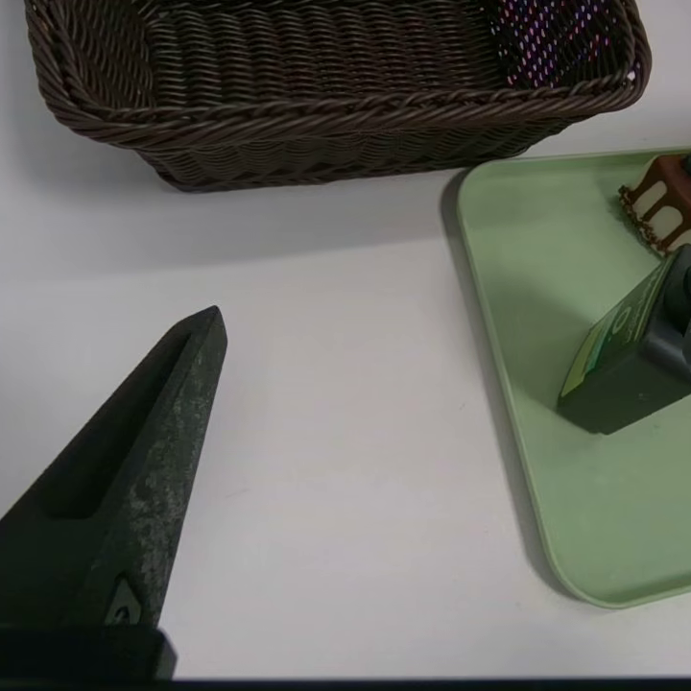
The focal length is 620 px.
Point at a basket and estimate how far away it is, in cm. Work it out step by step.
Pixel: (275, 108)
Edge pixels: (42, 95), (640, 95)
Size in the image = 640 − 42 = 598 px
True size ≈ 28.1 cm
Distance from the camera = focal length × true size ÷ size in the image = 620 × 28.1 ÷ 598 = 29.1 cm
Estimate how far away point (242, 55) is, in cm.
39.4
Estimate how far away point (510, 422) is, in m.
0.342
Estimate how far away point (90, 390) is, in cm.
31.8
